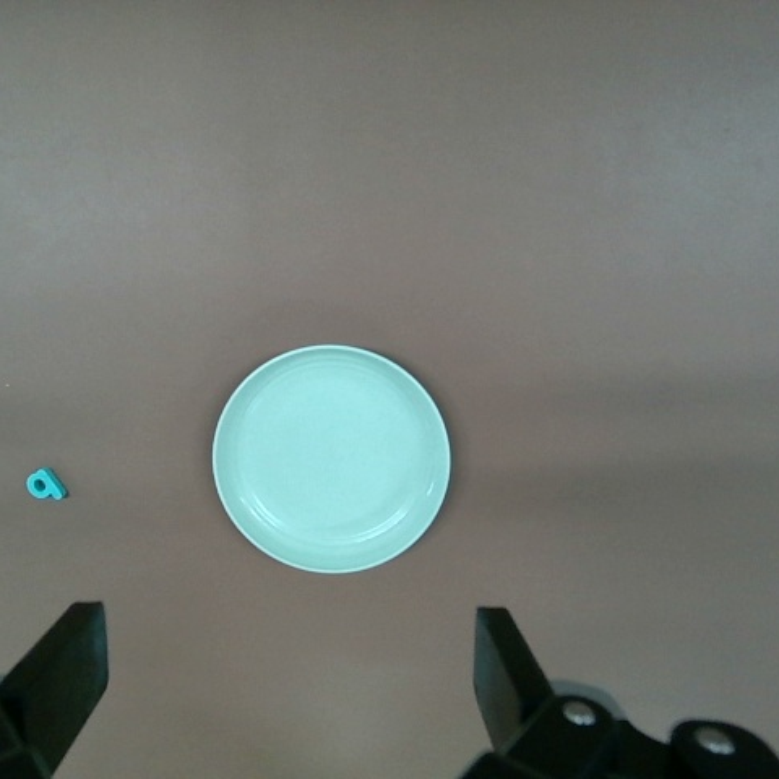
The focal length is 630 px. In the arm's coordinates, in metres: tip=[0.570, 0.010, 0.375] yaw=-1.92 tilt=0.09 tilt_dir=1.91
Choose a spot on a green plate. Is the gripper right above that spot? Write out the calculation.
Green plate: pixel (330, 461)
Spot straight below the gripper: (350, 387)
Gap right in the picture ≈ -0.018 m
Gap up in the picture ≈ -0.065 m
Picture right, in the arm's axes = (cos(yaw), sin(yaw)) = (cos(-1.92), sin(-1.92)) = (-0.342, -0.940)
Picture up, in the arm's axes = (-sin(yaw), cos(yaw)) = (0.940, -0.342)
Move = gap right · picture right + gap up · picture up = -0.018 · (-0.342, -0.940) + (-0.065) · (0.940, -0.342) = (-0.055, 0.039) m
Target = tip + move = (0.570, 0.010) + (-0.055, 0.039) = (0.515, 0.049) m
Distance to move = √((-0.055)² + 0.039²) = 0.067 m
Lined up (within 0.02 m)? 0.067 ≥ 0.02, so no
